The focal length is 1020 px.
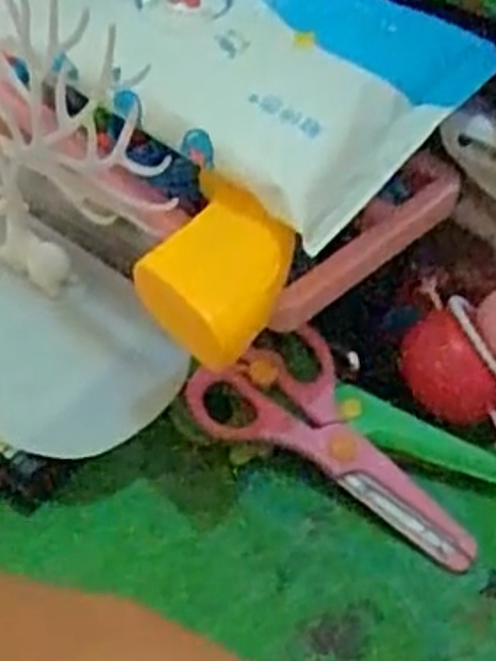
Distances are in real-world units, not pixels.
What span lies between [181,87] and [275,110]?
0.115ft

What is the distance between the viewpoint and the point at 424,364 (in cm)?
40.1

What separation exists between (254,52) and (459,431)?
0.165 metres

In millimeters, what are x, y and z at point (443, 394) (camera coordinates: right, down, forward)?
(76, 25, 400)

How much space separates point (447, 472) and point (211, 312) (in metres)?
0.129

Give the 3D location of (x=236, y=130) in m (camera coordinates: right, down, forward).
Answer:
(-0.004, -0.067, 0.342)

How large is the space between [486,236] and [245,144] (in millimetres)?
131

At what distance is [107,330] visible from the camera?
0.422m

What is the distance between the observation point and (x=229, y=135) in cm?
34.3

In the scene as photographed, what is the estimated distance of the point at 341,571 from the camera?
0.375 meters

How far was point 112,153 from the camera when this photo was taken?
342 millimetres

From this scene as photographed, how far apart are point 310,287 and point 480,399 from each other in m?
0.087

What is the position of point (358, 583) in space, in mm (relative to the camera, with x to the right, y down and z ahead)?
(40, 92, 371)

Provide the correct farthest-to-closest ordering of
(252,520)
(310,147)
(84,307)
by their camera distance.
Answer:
(84,307) > (252,520) > (310,147)

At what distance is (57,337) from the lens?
415 mm

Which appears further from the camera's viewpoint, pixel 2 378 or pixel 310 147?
pixel 2 378

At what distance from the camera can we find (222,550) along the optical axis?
1.237 ft

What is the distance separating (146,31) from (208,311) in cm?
11.2

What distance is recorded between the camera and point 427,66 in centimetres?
36.6

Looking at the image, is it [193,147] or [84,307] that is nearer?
[193,147]

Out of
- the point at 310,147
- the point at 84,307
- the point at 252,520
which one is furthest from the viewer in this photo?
the point at 84,307

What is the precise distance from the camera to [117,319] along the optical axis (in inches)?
16.71

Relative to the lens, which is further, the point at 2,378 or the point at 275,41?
the point at 2,378
